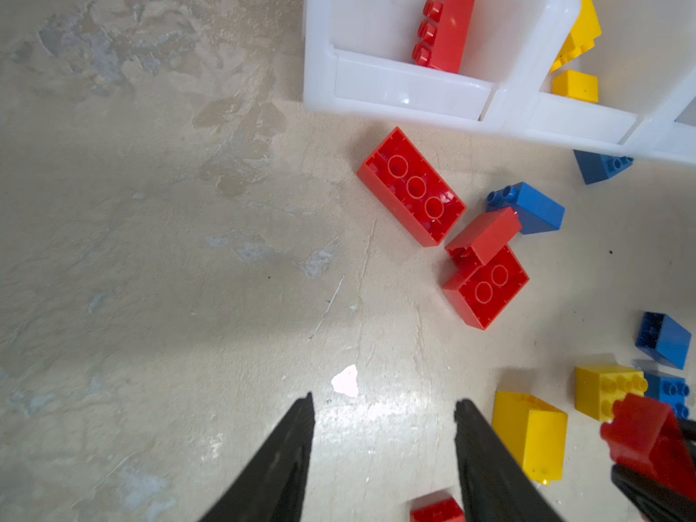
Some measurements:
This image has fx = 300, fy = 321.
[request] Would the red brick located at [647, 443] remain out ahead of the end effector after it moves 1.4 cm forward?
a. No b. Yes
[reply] b
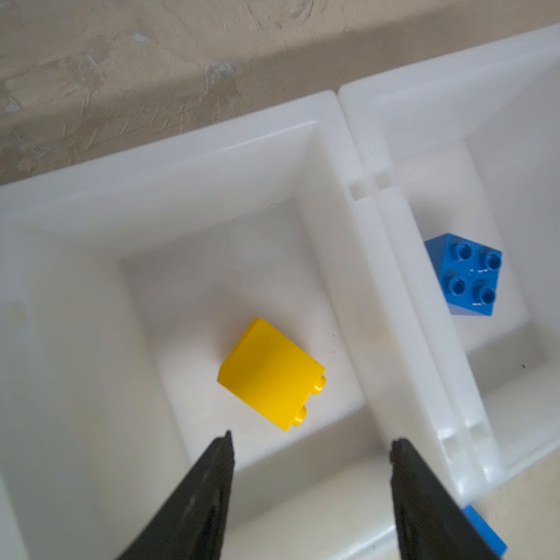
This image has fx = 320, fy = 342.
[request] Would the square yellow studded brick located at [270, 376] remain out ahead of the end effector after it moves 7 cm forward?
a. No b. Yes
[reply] a
